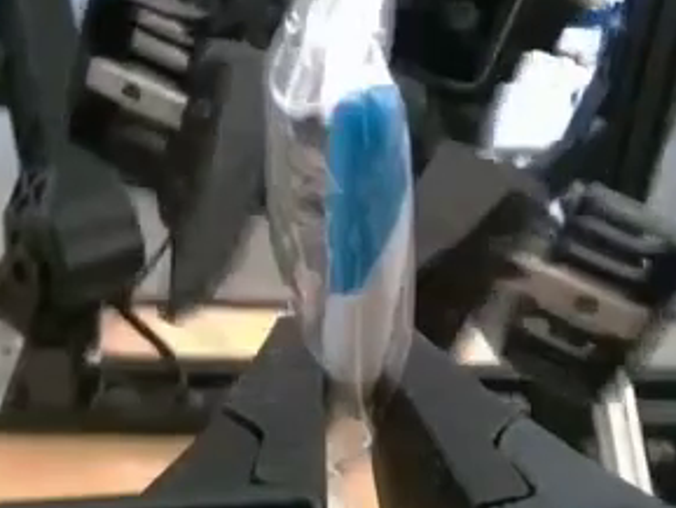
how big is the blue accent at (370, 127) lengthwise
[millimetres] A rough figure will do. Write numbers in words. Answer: twenty millimetres
